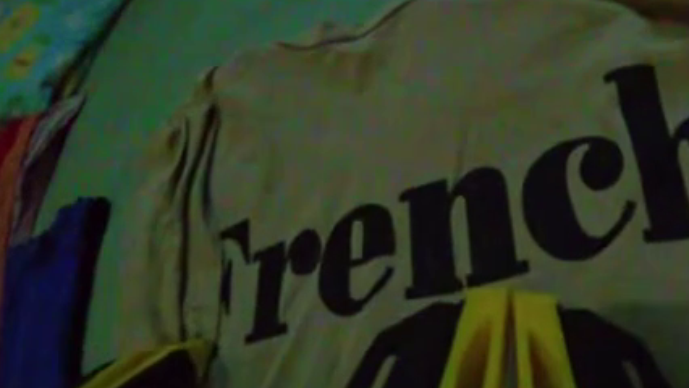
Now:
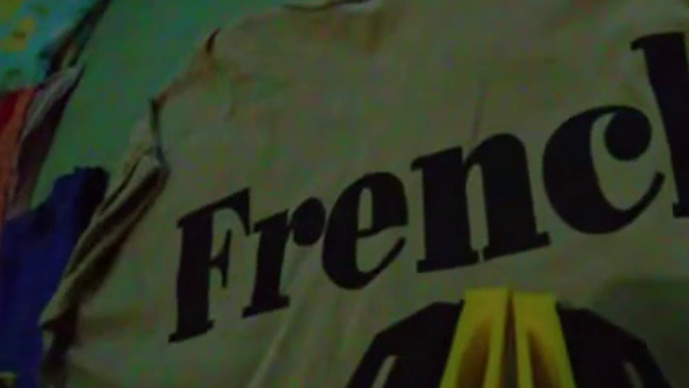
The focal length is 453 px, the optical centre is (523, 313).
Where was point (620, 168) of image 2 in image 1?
[593, 197]
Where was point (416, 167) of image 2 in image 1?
[404, 199]
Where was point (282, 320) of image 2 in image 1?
[280, 347]
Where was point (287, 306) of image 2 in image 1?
[285, 333]
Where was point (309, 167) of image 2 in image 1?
[305, 199]
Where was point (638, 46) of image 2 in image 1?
[610, 78]
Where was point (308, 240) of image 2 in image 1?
[304, 269]
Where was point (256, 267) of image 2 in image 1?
[256, 295]
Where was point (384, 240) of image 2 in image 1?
[374, 269]
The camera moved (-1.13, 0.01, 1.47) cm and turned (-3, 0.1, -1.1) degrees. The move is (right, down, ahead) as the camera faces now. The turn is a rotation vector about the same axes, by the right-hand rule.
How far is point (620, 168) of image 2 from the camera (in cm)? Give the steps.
Same point in image 1: (593, 197)
Lens distortion: small
Without the rotation = (593, 197) rotated by (3, -0.1, 1.1) degrees = (596, 173)
Disparity in x = 596 - 620 = -24 px
Pixels from centre = 596 - 523 = 73 px
Depth = (focal length * move right - pixels from centre * move ahead) / disparity = (453 * (-1.13) - 73 * 1.47) / (-24) = (-511.89 - 107.31) / (-24) = -619.2 / (-24) = 25.8 cm
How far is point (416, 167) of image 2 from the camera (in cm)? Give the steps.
Same point in image 1: (404, 199)
Lens distortion: small
Without the rotation = (404, 199) rotated by (3, -0.1, 1.1) degrees = (404, 171)
Disparity in x = 404 - 416 = -12 px
Pixels from centre = 404 - 523 = -119 px
Depth = (focal length * move right - pixels from centre * move ahead) / disparity = (453 * (-1.13) - (-119) * 1.47) / (-12) = (-511.89 - (-174.93)) / (-12) = -336.96 / (-12) = 28.1 cm
